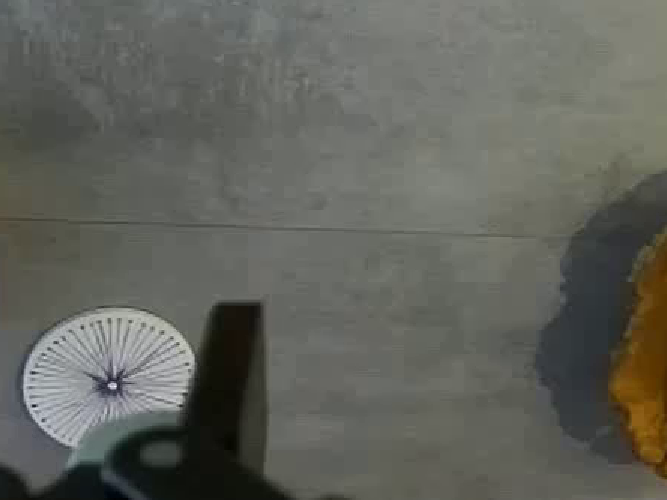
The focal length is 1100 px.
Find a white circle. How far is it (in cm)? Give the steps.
Position in the image: (113, 362)
Edge pixels: (22, 399), (187, 341)
Apparent span = √((187 - 22)² + (399 - 341)²) = 175 px
Real span ≈ 10.5 cm
Depth = focal length · real span / apparent span = 1100 · 10.5 / 175 = 66.0 cm
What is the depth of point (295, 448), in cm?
73.9
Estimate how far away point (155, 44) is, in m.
0.591
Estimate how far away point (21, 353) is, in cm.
66.2
